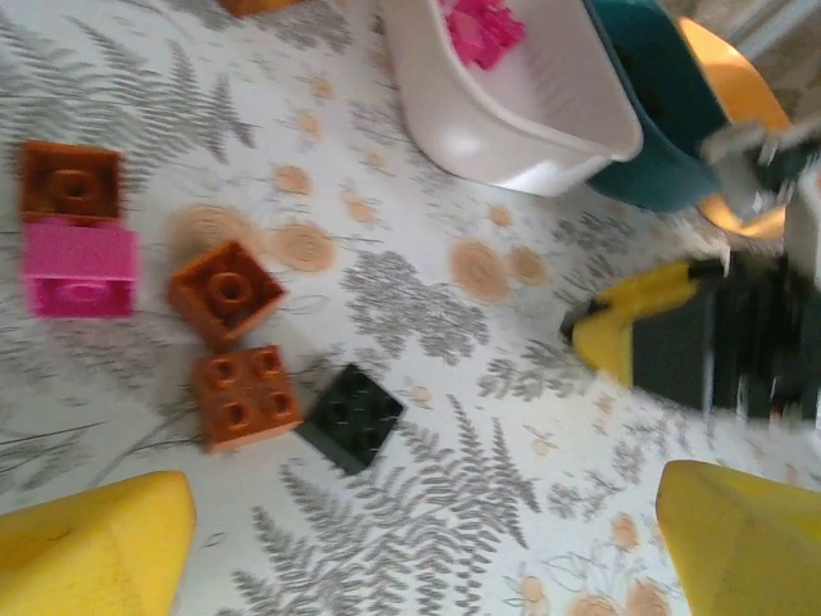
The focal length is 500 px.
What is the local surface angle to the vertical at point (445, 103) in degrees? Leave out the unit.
11
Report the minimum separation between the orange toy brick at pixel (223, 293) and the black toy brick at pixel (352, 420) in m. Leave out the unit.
0.036
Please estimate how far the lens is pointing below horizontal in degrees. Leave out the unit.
50
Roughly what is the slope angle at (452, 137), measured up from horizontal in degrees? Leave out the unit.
78
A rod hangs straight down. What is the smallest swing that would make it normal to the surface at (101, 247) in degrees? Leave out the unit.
1
